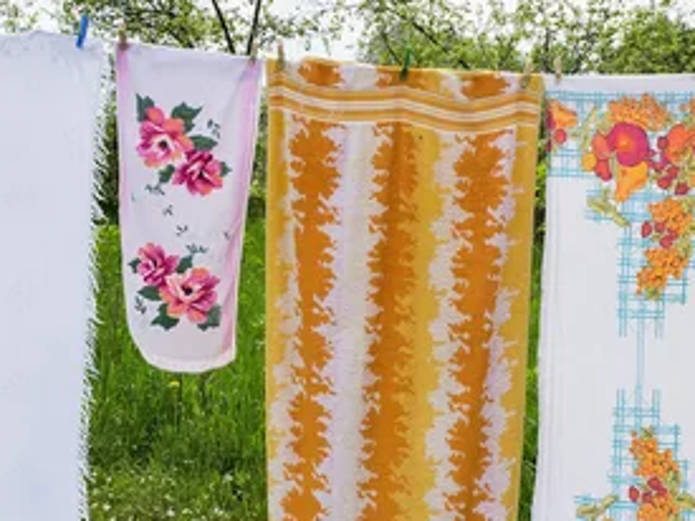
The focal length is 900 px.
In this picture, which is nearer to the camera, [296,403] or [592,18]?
[296,403]

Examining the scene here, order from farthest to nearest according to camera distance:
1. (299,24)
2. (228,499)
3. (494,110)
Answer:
(299,24)
(228,499)
(494,110)

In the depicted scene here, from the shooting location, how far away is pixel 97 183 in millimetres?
1970

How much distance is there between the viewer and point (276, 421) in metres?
1.98

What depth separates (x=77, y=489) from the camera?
2017 millimetres

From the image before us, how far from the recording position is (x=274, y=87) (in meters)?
1.89

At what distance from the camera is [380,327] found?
192cm

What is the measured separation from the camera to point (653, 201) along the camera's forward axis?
6.06 ft

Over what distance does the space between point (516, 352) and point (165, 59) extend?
98cm

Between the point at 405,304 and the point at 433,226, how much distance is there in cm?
17

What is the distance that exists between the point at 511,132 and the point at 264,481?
6.87ft

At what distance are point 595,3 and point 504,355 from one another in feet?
18.0

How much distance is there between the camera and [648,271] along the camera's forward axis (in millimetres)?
1846

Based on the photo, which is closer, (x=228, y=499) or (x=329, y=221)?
(x=329, y=221)

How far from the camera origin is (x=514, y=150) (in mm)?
1847

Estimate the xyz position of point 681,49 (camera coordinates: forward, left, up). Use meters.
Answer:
(6.79, -2.46, 1.56)

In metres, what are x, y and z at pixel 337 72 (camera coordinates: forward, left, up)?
(1.87, 0.02, 0.39)

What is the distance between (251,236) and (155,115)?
5253mm

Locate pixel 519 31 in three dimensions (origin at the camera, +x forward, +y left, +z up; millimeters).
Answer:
(6647, -1244, 1659)

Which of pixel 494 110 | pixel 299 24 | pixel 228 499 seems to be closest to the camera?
pixel 494 110

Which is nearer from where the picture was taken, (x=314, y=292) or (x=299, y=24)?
(x=314, y=292)

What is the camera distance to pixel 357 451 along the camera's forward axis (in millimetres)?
1953

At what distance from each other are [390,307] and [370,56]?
518 centimetres
